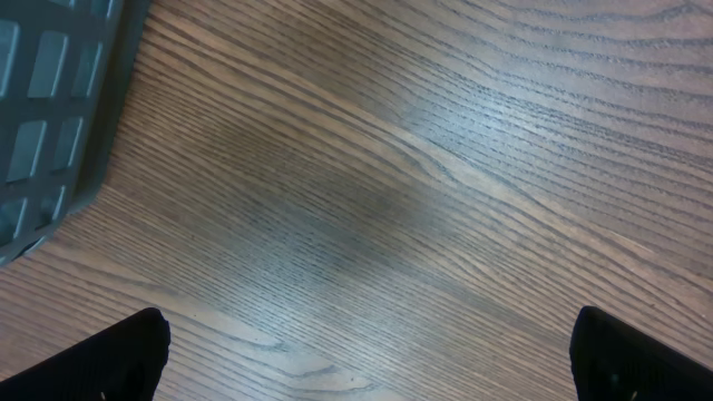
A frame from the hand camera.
the point at (39, 58) camera distance (mm) ... 132
measured depth of the point at (133, 159) (mm) ... 220
the point at (243, 351) minus the point at (660, 195) depth (mm) ... 35
the point at (242, 250) distance from viewpoint (mm) ... 231
real distance the point at (133, 159) to the point at (472, 135) (mm) ... 205
